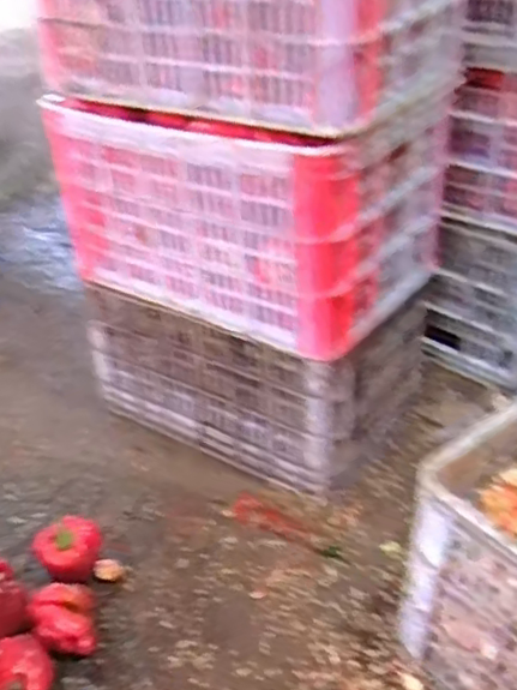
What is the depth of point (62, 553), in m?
1.03
